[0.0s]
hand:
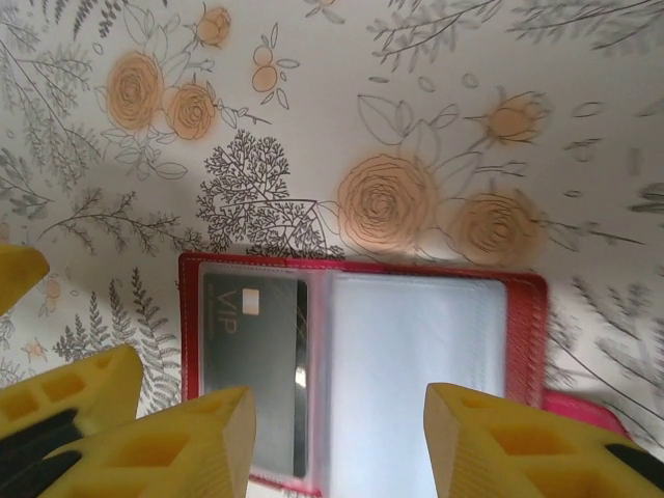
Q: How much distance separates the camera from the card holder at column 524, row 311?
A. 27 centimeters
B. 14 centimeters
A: B
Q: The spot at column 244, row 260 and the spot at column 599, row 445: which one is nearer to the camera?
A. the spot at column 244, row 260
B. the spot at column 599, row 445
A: B
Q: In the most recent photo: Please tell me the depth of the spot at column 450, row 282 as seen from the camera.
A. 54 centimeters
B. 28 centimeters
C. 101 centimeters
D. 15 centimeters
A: D
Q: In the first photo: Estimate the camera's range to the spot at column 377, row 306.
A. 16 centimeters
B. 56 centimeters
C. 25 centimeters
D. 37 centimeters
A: A
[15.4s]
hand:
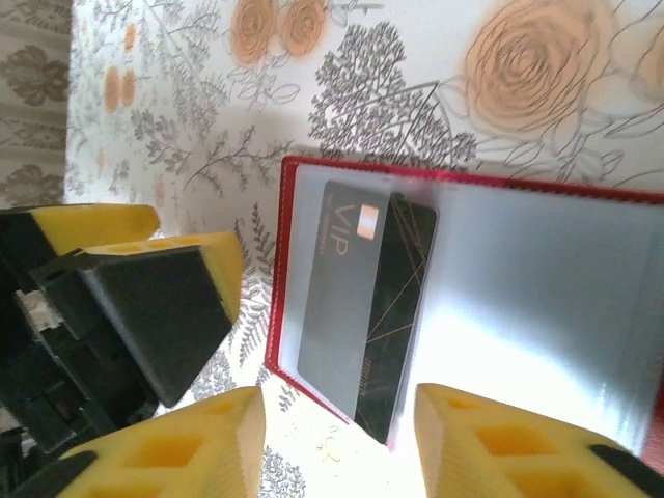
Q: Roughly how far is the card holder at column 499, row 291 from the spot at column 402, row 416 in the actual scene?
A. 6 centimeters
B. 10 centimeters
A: A
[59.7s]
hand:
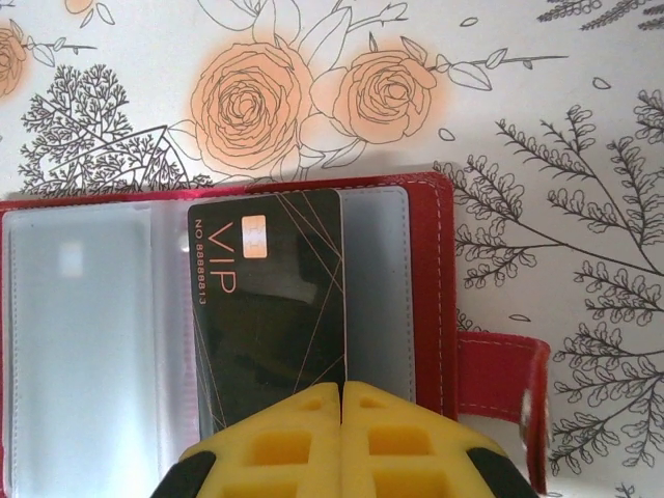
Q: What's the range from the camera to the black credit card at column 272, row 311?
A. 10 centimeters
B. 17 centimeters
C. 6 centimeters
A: A
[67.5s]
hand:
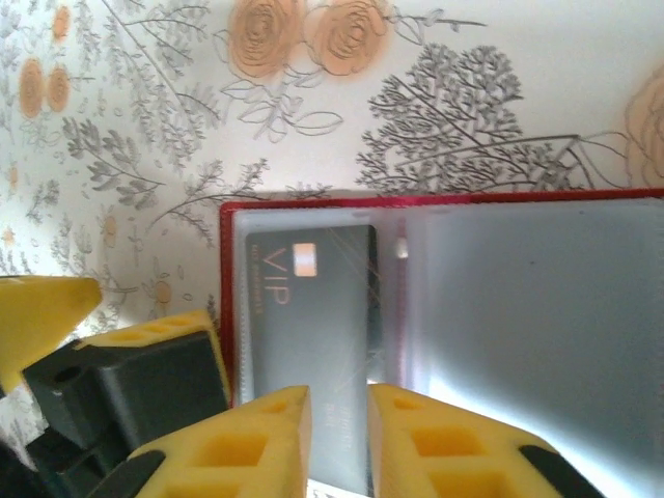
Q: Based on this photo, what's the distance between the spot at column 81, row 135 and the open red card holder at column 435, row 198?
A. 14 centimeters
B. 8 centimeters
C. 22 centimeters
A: C
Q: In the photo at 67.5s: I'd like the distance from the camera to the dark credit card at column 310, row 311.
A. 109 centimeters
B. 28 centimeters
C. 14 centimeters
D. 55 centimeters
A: C
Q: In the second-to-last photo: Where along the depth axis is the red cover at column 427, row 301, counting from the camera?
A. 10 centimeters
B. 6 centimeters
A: A
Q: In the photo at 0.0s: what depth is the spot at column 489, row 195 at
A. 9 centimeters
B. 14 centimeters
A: B
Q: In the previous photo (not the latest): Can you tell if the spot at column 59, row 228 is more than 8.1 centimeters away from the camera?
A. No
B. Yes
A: B
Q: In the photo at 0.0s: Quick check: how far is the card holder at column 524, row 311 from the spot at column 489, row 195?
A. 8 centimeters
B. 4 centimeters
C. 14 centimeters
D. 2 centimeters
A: B
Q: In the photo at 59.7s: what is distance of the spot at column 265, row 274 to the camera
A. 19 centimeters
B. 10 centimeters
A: B
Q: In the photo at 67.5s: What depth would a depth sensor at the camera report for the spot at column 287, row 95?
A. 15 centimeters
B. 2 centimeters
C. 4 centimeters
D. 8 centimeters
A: A
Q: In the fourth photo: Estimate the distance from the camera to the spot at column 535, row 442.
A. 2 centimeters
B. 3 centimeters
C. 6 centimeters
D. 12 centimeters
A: C
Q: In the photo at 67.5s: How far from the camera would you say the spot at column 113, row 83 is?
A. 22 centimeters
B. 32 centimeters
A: A
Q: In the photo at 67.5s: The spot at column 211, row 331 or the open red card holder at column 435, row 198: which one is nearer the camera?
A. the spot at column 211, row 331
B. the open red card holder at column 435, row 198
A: B
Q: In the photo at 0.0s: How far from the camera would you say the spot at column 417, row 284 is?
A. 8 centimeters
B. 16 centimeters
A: B
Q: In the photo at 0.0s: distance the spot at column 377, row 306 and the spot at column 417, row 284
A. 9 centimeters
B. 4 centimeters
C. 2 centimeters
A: C
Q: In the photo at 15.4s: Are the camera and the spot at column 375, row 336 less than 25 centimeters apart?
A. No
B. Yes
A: B
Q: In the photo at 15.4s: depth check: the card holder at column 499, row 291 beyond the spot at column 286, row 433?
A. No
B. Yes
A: A
